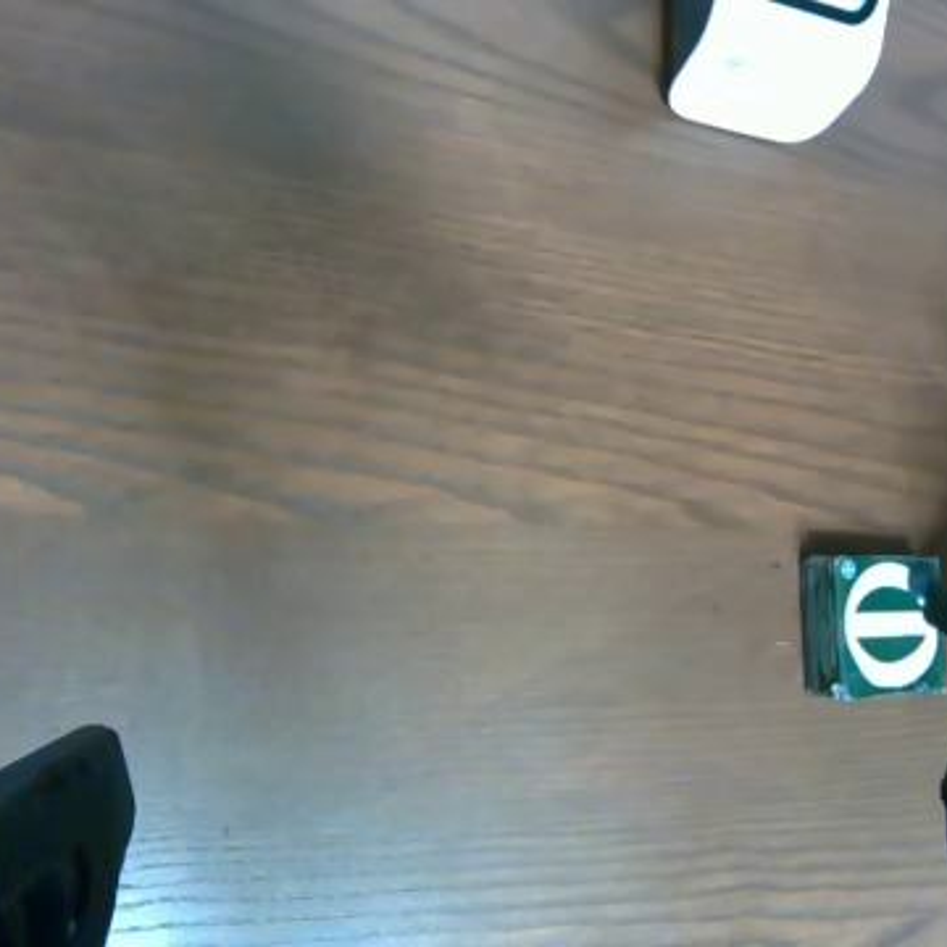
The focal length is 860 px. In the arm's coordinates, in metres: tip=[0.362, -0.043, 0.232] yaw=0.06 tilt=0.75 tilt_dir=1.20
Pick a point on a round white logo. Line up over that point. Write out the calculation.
Round white logo: pixel (900, 672)
Where the gripper would land: (291, 690)
Offset right in the image: about 0.261 m
Offset up in the image: about 0.006 m
Image right, in the arm's axes = (cos(yaw), sin(yaw)) = (cos(0.06), sin(0.06)) = (0.998, 0.060)
Image up, in the arm's axes = (-sin(yaw), cos(yaw)) = (-0.060, 0.998)
Move = offset right * image right + offset up * image up = 0.261 * (0.998, 0.060) + 0.006 * (-0.060, 0.998) = (0.260, 0.022) m
Target = tip + move = (0.362, -0.043) + (0.260, 0.022) = (0.622, -0.021) m
Distance to move = sqrt(0.260^2 + 0.022^2) = 0.261 m
Lined up before moving (within 0.02 m)? 0.261 >= 0.02, so no
